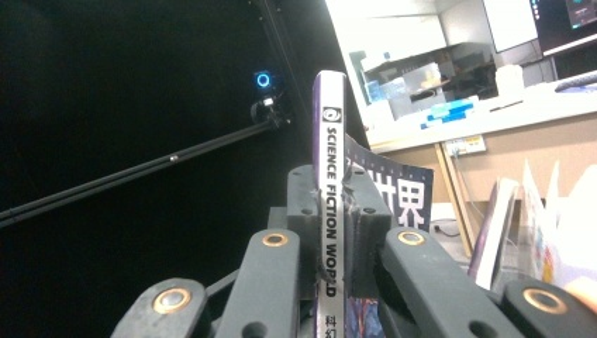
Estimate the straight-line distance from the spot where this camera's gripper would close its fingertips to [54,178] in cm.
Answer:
110.8

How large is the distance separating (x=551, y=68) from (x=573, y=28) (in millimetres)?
2900

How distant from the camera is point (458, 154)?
150.8cm

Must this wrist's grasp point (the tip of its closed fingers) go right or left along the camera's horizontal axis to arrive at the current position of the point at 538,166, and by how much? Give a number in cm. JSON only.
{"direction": "right", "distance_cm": 102.4}

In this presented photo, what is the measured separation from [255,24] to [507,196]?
4.554 feet

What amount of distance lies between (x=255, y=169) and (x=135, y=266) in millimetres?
605

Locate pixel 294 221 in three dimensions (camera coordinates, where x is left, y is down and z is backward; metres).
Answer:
(0.001, 0.013, -0.080)

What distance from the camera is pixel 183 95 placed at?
1197 mm

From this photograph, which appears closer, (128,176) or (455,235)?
(128,176)

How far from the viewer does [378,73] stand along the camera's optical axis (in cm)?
525.5

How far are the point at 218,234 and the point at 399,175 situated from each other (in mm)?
1159

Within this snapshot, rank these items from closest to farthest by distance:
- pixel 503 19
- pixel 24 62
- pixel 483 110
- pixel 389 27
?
1. pixel 24 62
2. pixel 483 110
3. pixel 503 19
4. pixel 389 27

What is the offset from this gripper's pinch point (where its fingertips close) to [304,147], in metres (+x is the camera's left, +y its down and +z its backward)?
(-0.028, -0.129, -1.451)

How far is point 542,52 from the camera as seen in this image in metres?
1.451

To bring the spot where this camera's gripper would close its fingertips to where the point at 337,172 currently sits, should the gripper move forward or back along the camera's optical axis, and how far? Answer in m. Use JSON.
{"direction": "back", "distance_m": 0.020}

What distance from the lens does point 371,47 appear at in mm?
4932

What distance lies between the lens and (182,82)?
3.922ft

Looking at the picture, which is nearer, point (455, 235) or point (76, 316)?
point (76, 316)

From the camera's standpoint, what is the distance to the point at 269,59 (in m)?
1.467

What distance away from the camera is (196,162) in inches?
47.84

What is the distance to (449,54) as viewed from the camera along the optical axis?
464.6 centimetres

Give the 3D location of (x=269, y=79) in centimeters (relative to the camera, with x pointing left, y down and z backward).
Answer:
(13.0, -42.4, -142.0)

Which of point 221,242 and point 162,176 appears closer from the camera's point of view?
point 162,176

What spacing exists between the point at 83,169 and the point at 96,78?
0.308 m

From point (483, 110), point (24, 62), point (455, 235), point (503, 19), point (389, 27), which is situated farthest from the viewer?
point (389, 27)

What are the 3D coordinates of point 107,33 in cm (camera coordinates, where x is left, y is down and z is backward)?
(64.7, -46.9, -103.3)

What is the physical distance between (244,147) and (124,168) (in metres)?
0.484
